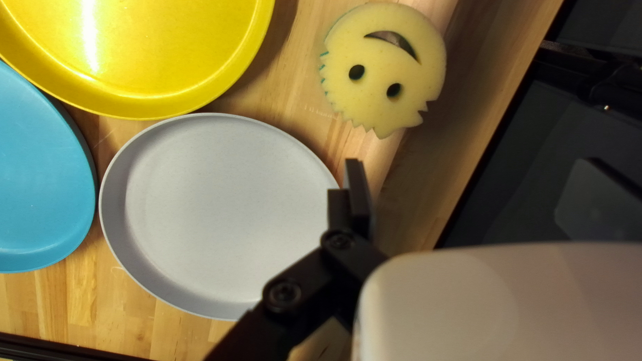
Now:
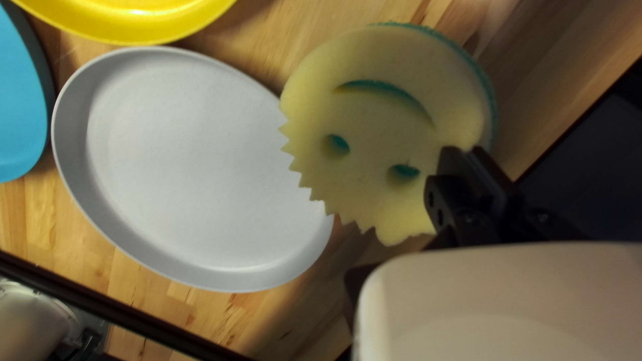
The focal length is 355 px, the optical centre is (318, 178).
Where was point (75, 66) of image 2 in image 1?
[114, 147]
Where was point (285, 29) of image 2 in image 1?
[283, 81]
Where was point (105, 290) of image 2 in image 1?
[148, 353]
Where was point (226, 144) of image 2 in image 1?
[248, 183]
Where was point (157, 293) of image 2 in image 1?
[199, 343]
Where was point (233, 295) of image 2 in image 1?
hidden
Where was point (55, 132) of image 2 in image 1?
[101, 205]
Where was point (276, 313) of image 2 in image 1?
hidden
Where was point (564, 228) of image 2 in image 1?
on the gripper
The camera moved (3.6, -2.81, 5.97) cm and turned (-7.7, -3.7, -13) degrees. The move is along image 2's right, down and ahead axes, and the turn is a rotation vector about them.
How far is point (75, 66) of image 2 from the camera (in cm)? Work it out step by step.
Same point in image 1: (114, 147)
Lens distortion: small
With the camera's turn undone = (114, 147) rotated by (7.7, 3.7, 13) degrees = (155, 57)
Parallax in x = 155 - 75 = 80 px
Pixels from centre = 155 - 318 = -163 px
Depth = (focal length * move right - pixels from centre * move ahead) / parallax = (355 * 3.6 - (-163) * 5.97) / 80 = (1278 - (-973.11)) / 80 = 2251.11 / 80 = 28.1 cm
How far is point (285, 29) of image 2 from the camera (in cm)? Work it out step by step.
Same point in image 1: (283, 81)
Lens distortion: small
With the camera's turn undone = (283, 81) rotated by (7.7, 3.7, 13) degrees = (334, 25)
Parallax in x = 334 - 285 = 49 px
Pixels from centre = 334 - 318 = 16 px
Depth = (focal length * move right - pixels from centre * move ahead) / parallax = (355 * 3.6 - 16 * 5.97) / 49 = (1278 - 95.52) / 49 = 1182.48 / 49 = 24.1 cm
